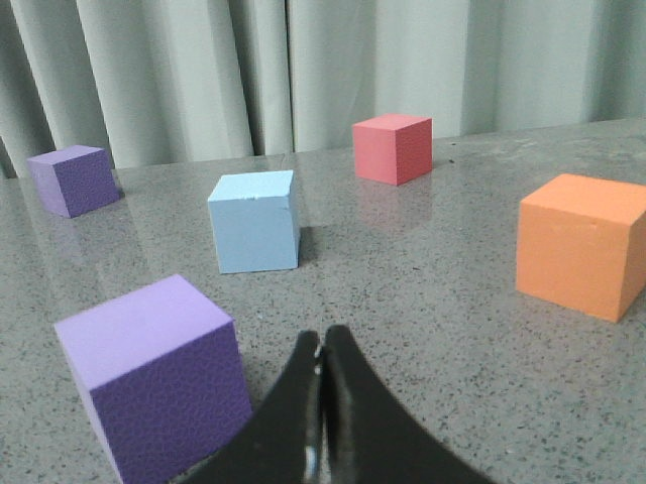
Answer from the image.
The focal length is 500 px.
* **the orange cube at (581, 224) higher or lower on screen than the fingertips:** higher
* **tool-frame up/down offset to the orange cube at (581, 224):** down by 2.3 centimeters
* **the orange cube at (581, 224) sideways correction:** right by 14.0 centimeters
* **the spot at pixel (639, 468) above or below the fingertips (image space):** below
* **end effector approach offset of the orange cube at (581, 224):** 16.2 centimeters
